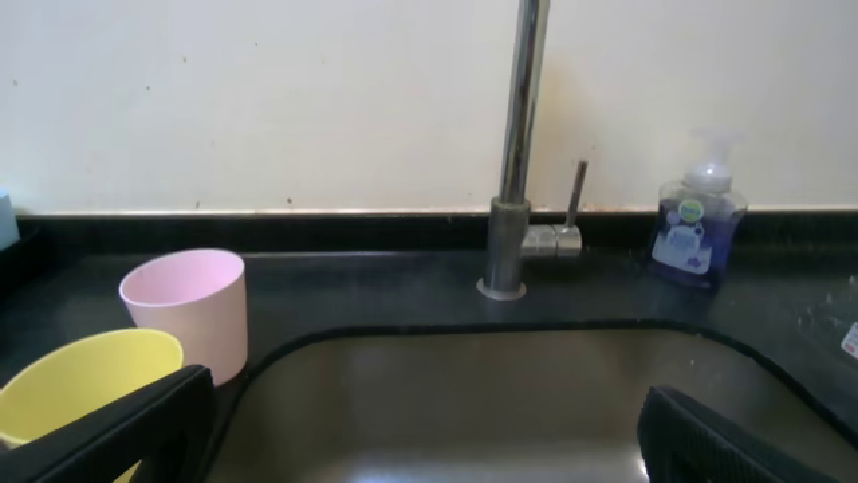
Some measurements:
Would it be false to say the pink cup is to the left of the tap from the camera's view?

no

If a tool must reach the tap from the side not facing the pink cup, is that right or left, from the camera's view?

right

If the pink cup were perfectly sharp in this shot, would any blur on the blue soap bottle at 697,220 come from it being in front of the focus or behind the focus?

behind the focus

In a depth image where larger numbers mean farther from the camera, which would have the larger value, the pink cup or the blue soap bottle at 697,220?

the blue soap bottle

